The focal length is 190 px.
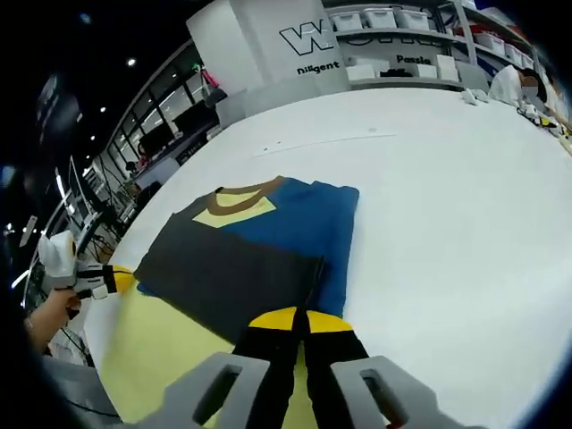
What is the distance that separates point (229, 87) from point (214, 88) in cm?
19.9

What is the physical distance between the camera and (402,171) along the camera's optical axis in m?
0.203

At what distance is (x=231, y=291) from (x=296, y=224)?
0.297ft

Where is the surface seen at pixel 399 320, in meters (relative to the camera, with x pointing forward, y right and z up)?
(0.102, 0.070, -0.066)

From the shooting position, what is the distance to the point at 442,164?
187 mm

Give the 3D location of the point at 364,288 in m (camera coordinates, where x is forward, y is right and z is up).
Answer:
(0.128, 0.051, -0.048)

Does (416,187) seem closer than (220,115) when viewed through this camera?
Yes

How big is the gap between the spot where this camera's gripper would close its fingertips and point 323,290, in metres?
0.011

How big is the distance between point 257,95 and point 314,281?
3.621ft

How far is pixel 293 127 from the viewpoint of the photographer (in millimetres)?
459

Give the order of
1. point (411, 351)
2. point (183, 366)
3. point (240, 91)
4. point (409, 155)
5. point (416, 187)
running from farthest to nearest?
point (240, 91), point (409, 155), point (416, 187), point (183, 366), point (411, 351)

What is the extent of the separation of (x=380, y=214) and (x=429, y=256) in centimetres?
6.5

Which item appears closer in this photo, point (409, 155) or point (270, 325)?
point (270, 325)

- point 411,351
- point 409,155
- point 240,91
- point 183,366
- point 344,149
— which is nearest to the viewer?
point 411,351

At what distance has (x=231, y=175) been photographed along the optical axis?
356 mm

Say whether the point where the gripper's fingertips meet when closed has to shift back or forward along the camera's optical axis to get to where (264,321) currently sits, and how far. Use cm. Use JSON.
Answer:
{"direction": "back", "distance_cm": 4.0}

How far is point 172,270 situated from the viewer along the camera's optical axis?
205mm

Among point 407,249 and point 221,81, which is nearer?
point 407,249

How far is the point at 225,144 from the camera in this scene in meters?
0.597

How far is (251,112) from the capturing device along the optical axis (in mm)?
955

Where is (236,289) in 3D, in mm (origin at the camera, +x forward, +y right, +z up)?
(159, -54, -60)

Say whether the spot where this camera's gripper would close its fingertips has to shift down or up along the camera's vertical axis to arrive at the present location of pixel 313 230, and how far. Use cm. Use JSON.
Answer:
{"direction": "up", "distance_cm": 4.9}

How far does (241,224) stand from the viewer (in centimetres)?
22.3

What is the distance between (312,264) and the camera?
149 millimetres

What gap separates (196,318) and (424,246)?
0.721ft

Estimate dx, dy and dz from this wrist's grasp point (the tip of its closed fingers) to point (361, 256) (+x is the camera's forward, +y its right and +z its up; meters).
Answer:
(0.020, 0.043, 0.028)

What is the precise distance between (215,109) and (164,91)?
2.130 metres
